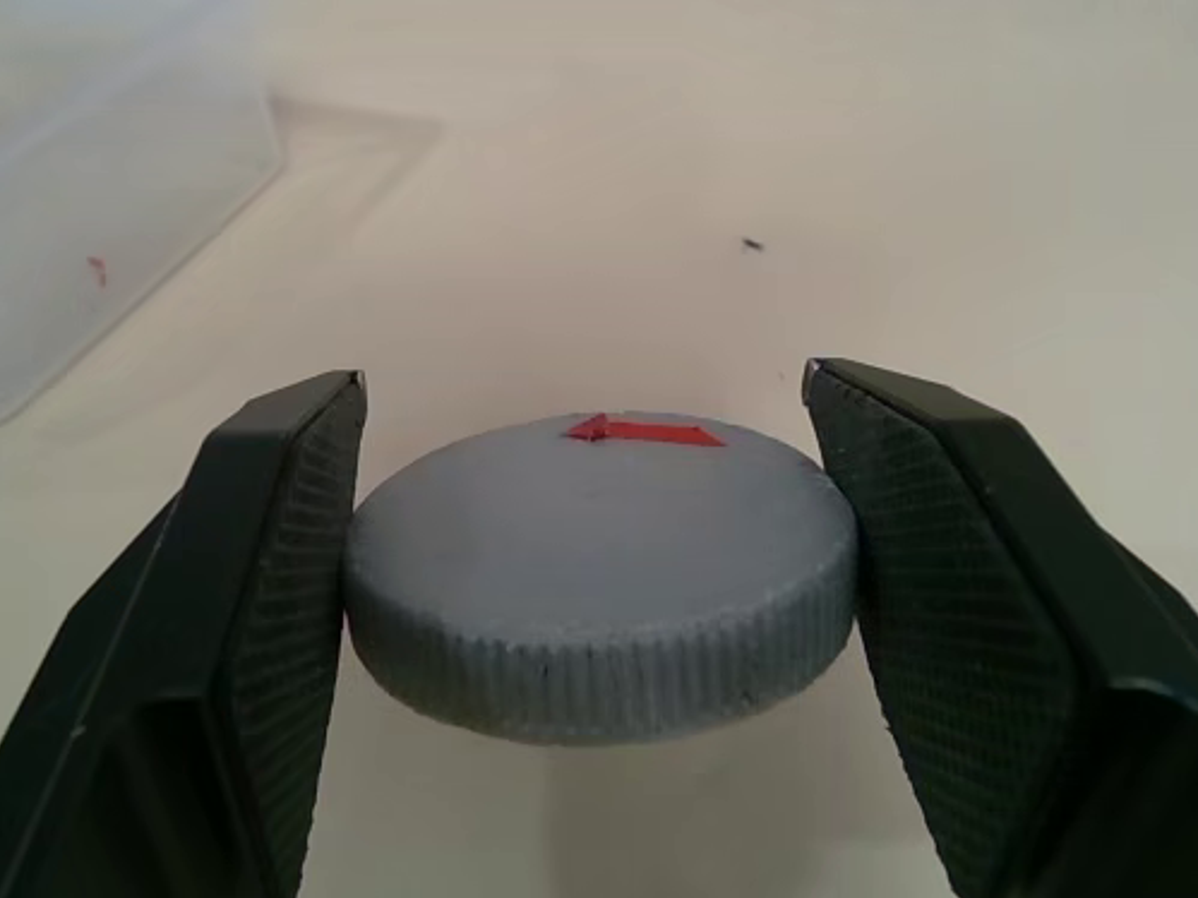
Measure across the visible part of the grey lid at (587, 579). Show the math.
Actual size ≈ 4.3 cm
Edges: (346, 579), (855, 579)
Size in the image = 855 - 346 = 509 px
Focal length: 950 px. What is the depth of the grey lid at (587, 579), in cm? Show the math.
Depth = focal length · actual size / size in the image = 950 · 4.3 / 509 = 8.0 cm
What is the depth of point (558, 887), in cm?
9.3
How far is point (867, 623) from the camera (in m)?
0.09
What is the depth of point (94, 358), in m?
0.20
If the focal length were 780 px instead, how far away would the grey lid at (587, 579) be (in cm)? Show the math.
Depth = focal length · actual size / size in the image = 780 · 4.3 / 509 = 6.6 cm
